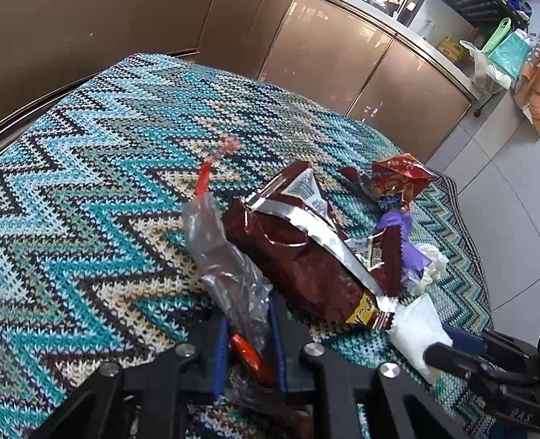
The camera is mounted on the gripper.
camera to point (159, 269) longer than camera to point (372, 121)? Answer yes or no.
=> no
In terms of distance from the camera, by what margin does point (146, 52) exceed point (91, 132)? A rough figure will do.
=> About 21 cm further away.
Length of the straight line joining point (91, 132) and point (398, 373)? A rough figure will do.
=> They're about 24 cm apart.
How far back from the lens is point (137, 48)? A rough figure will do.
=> Close to 34 cm.
